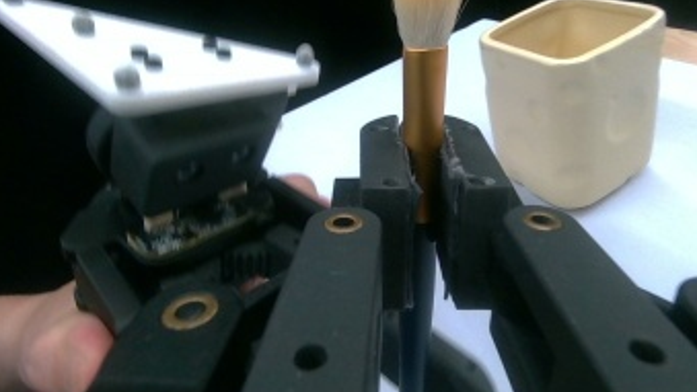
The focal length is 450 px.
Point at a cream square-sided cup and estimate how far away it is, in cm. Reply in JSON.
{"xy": [570, 107], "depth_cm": 24.1}
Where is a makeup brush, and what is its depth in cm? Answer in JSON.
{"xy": [422, 76], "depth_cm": 9.4}
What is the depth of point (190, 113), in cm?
12.2
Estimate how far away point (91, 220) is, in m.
0.14
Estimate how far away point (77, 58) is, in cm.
11.1
